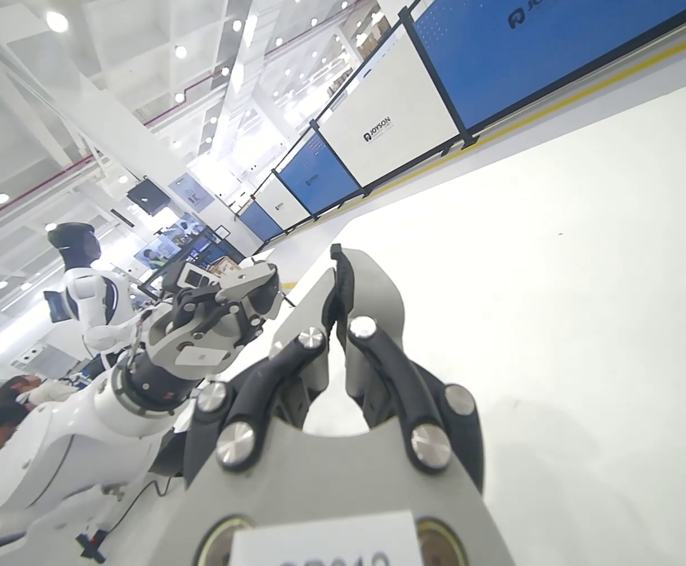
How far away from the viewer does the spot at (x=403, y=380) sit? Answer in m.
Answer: 0.07
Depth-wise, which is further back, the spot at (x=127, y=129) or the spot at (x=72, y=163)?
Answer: spot at (x=72, y=163)
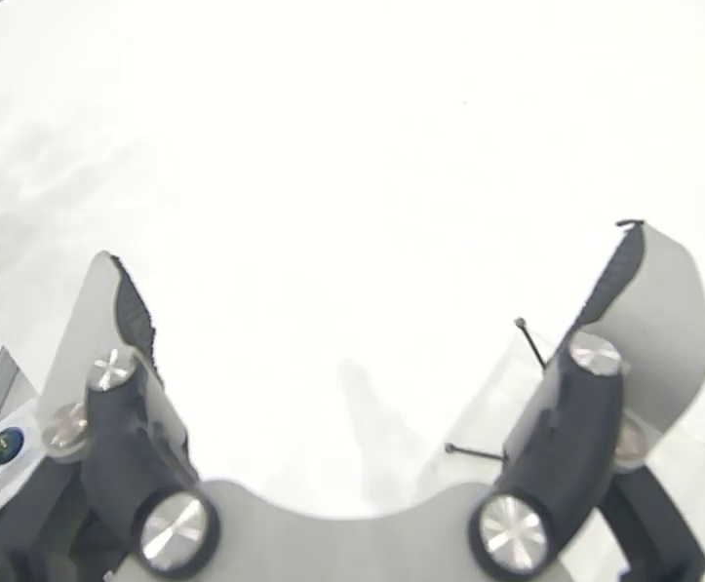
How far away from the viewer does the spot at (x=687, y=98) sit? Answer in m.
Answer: 0.30
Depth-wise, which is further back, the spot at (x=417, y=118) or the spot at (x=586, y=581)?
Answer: spot at (x=417, y=118)
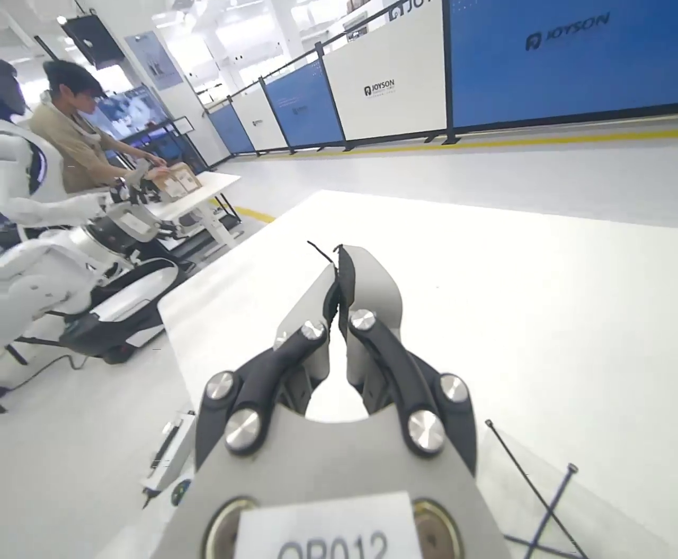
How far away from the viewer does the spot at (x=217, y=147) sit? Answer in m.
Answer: 5.05
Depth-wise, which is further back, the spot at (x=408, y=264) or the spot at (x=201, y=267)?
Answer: spot at (x=201, y=267)
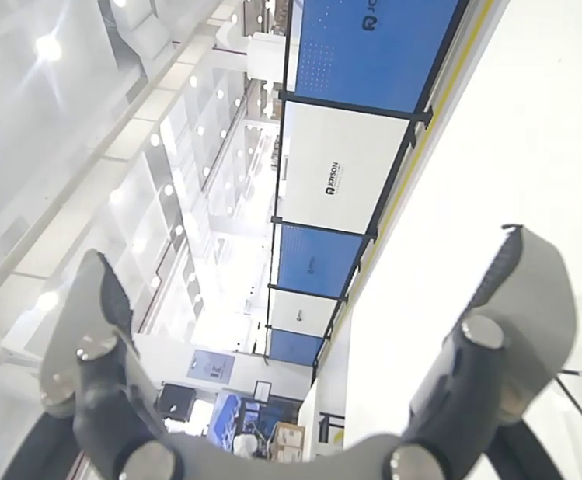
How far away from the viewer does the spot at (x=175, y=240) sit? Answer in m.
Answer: 6.64
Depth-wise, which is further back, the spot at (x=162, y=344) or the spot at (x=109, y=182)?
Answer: spot at (x=162, y=344)
